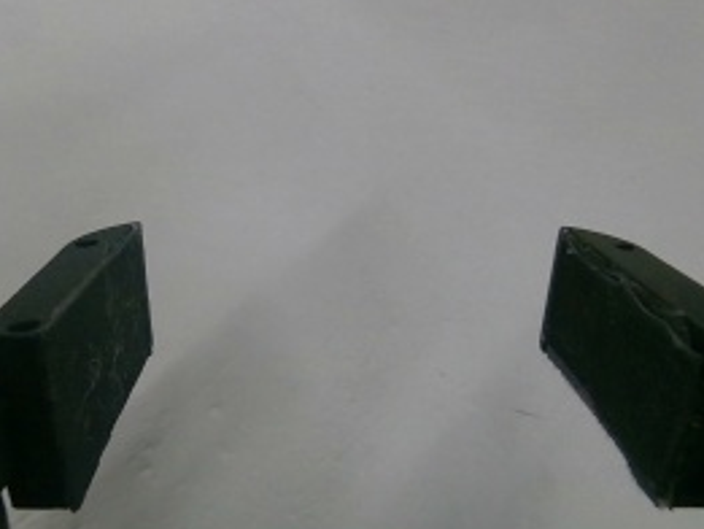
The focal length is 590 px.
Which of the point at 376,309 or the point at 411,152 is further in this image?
the point at 411,152

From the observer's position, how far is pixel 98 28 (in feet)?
0.563

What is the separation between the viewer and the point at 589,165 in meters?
0.197

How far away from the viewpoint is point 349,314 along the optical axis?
6.01 inches

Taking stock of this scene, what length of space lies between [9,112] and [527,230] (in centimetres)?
15.1

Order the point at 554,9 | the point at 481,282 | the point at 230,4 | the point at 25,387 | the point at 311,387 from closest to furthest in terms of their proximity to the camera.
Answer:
the point at 25,387
the point at 311,387
the point at 481,282
the point at 230,4
the point at 554,9

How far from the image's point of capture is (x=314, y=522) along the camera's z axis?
0.129 metres

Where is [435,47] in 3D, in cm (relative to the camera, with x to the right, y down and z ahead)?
(2.8, -7.4, 20.3)

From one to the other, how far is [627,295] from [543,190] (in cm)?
10.5

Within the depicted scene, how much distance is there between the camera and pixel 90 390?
0.266ft

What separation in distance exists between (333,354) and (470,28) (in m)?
0.132

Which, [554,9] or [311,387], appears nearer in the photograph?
[311,387]

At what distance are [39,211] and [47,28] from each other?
0.062 m

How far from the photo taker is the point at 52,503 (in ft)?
0.243

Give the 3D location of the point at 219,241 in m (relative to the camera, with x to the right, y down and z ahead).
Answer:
(-0.035, -0.006, 0.152)

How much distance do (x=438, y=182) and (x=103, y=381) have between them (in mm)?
120

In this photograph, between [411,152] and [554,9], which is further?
[554,9]

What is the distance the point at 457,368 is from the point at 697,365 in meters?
0.082

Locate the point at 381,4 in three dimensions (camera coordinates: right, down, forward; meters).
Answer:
(0.010, -0.090, 0.205)

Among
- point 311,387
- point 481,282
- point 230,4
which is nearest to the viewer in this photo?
point 311,387

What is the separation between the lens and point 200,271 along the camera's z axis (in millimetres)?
147

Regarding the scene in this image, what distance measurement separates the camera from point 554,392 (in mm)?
159

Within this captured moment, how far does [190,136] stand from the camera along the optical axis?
0.537ft
